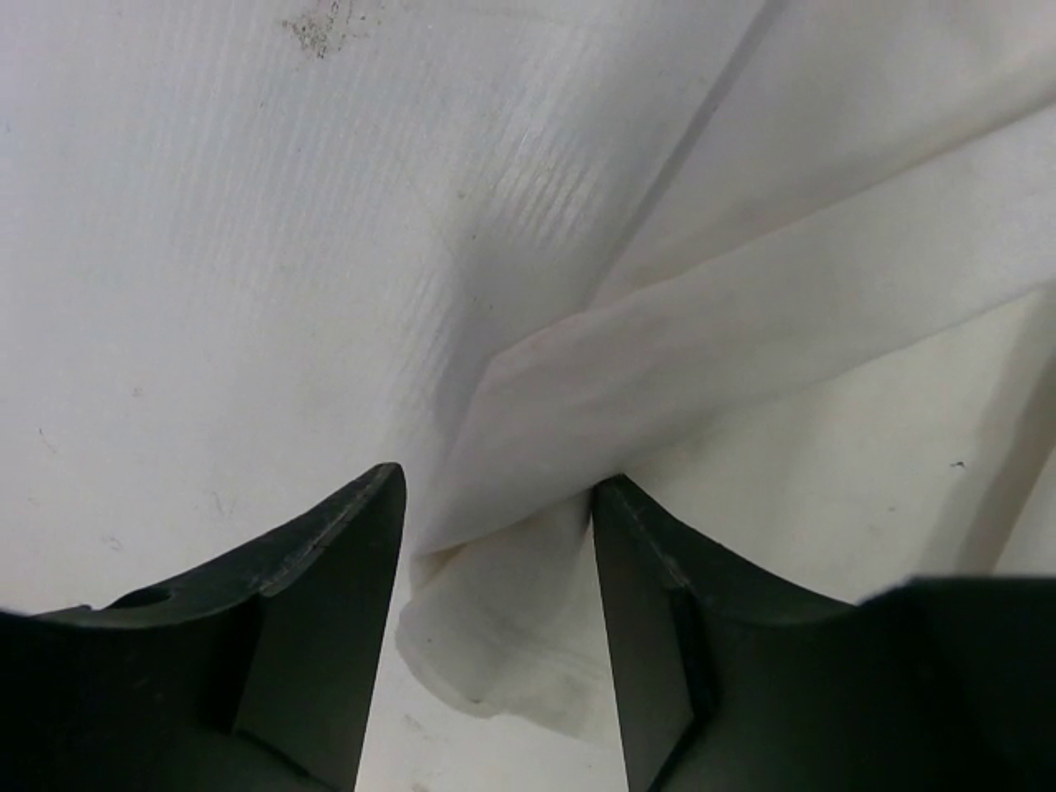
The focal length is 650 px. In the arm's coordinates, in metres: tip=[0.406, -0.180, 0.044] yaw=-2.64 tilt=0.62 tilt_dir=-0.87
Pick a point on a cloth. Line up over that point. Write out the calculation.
Cloth: pixel (855, 205)
Where the gripper would land: (502, 468)
Offset right in the image ≈ 0.071 m
Offset up in the image ≈ 0.060 m
Image right, in the arm's axes = (cos(yaw), sin(yaw)) = (cos(-2.64), sin(-2.64)) = (-0.877, -0.481)
Image up, in the arm's axes = (-sin(yaw), cos(yaw)) = (0.481, -0.877)
Move = offset right × image right + offset up × image up = 0.071 × (-0.877, -0.481) + 0.060 × (0.481, -0.877) = (-0.033, -0.087) m
Target = tip + move = (0.406, -0.180) + (-0.033, -0.087) = (0.373, -0.267) m
Distance to move = √((-0.033)² + (-0.087)²) = 0.093 m
Lined up before moving (within 0.02 m)? 0.093 ≥ 0.02, so no
